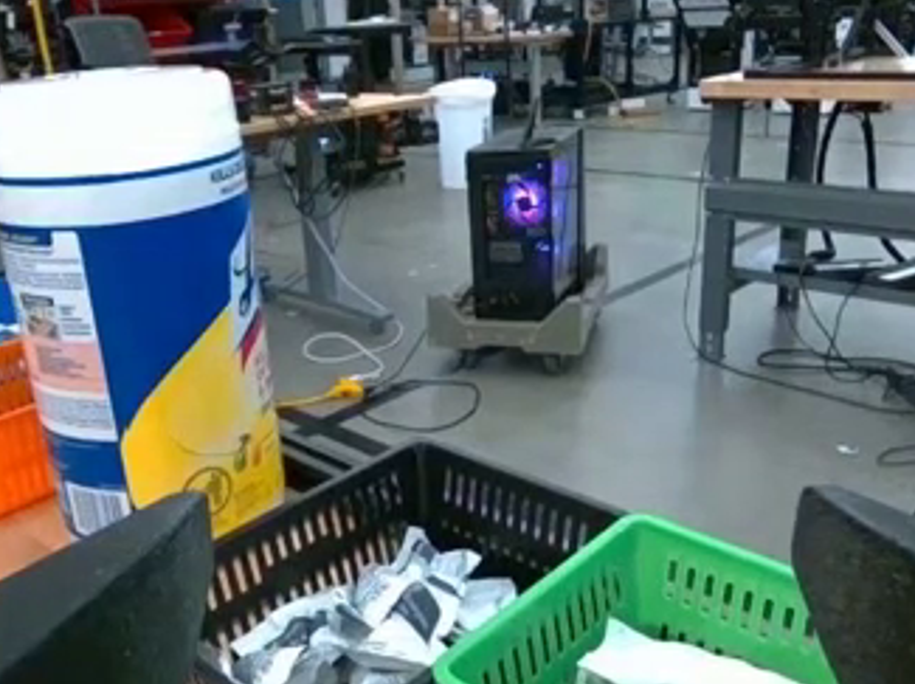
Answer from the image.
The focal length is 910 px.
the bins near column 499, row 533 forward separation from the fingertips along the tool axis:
23.1 cm
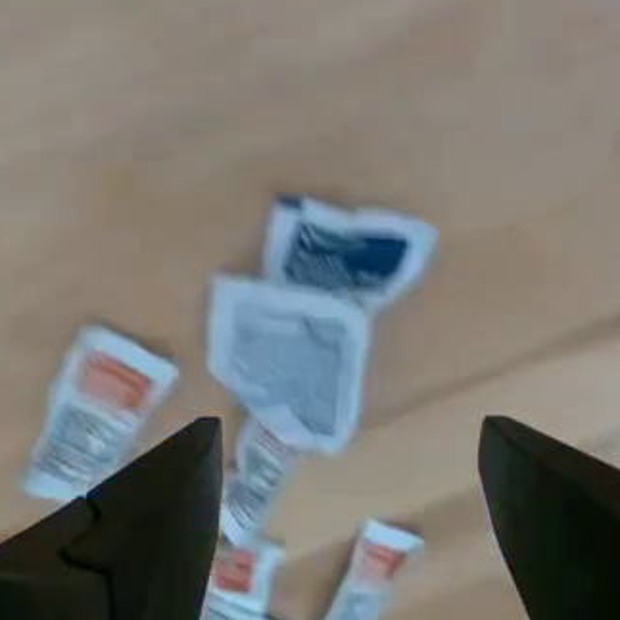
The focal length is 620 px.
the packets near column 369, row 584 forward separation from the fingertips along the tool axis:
9.0 cm
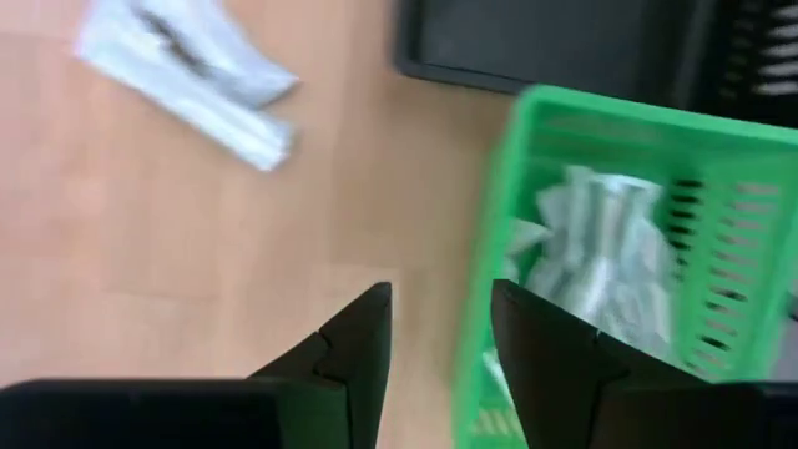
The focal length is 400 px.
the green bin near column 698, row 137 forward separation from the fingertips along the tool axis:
4.6 cm
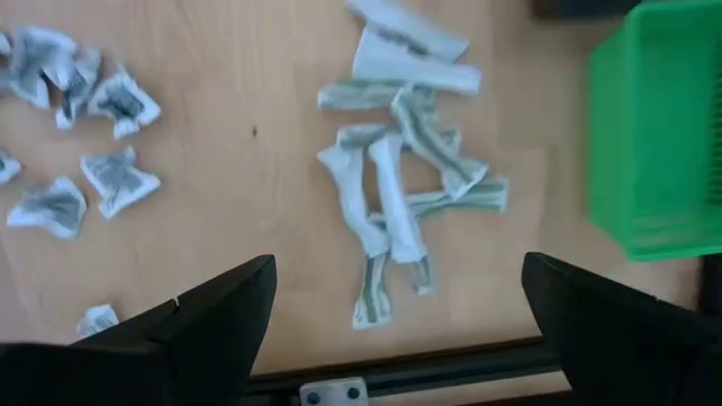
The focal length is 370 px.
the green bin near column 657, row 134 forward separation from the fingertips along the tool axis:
17.0 cm
